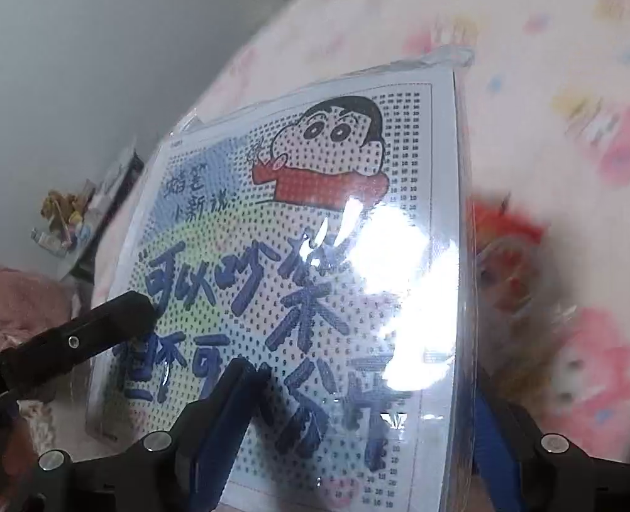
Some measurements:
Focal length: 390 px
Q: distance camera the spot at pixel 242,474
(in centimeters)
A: 10.0 cm
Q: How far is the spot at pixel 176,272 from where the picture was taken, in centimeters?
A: 14.3 cm
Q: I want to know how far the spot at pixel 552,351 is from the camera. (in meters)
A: 0.193 m
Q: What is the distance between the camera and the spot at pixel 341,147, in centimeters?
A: 12.3 cm
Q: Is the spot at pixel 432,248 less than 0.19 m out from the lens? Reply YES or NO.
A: YES
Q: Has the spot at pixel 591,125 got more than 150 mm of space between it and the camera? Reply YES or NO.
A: YES
